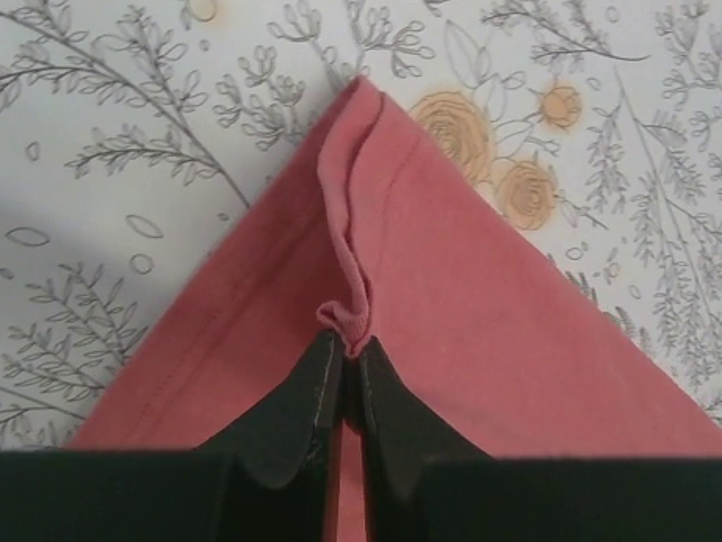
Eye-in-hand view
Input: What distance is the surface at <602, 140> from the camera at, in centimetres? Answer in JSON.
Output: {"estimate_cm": 25.7}
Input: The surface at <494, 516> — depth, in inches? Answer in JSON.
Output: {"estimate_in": 1.4}
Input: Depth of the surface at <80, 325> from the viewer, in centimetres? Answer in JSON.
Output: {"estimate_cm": 17.9}
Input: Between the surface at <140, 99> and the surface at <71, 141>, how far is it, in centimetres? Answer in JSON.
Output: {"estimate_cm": 2.3}
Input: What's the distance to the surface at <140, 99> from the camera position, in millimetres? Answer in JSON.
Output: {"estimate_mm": 182}
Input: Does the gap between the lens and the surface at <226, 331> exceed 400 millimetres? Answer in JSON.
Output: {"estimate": false}
